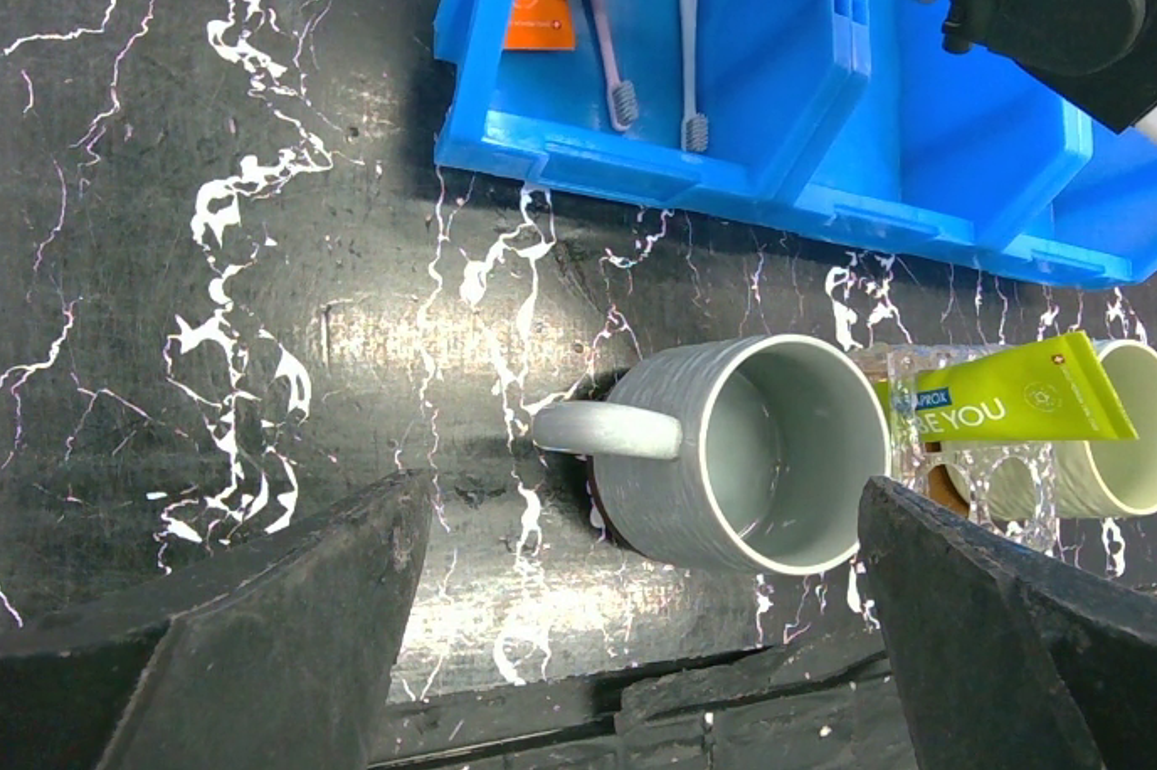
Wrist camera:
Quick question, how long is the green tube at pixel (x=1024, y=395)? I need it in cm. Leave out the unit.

7

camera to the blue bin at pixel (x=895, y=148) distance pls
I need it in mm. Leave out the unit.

461

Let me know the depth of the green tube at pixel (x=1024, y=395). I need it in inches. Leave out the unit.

11

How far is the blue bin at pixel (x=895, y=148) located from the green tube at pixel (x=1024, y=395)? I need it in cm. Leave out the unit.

25

